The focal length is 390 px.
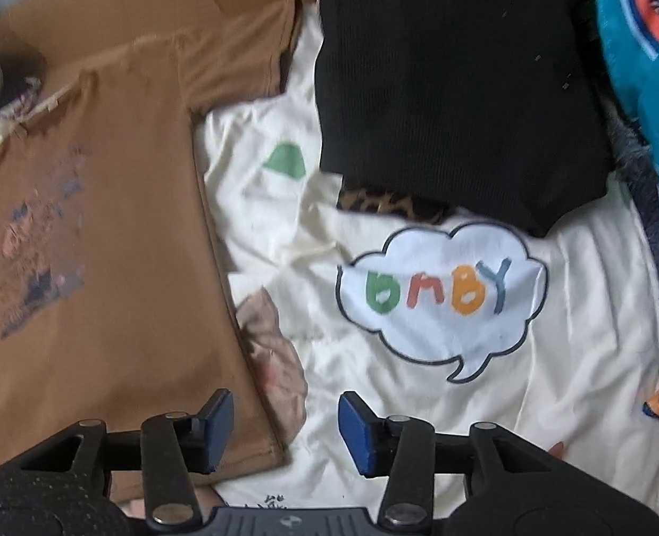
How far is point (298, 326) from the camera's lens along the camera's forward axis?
1.134 ft

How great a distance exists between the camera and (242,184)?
0.416 metres

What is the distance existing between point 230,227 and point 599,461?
0.417 m

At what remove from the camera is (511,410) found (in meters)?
0.293

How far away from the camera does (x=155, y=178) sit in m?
0.443

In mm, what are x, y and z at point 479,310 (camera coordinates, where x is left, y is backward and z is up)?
(-126, -315, -33)

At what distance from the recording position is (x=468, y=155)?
1.033ft

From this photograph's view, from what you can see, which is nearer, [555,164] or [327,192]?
[555,164]

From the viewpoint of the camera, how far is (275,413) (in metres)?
0.331

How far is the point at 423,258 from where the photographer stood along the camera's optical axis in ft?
1.124

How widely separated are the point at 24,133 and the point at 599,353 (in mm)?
927

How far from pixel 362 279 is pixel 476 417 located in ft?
0.495

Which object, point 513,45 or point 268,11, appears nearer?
point 513,45

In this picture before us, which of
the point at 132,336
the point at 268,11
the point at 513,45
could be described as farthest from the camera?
the point at 268,11

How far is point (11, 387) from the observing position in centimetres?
39.7

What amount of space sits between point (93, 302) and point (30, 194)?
0.292m

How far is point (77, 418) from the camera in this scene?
1.167 ft

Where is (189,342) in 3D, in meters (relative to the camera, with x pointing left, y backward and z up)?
(0.133, -0.356, -0.069)

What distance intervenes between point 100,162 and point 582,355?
61.7 cm

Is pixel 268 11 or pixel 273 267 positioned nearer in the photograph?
pixel 273 267

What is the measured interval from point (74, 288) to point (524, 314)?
49.2cm

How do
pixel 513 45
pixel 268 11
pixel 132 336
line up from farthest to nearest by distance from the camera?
1. pixel 268 11
2. pixel 132 336
3. pixel 513 45

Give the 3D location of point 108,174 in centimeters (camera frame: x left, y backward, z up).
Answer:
(29.3, -46.9, 13.3)
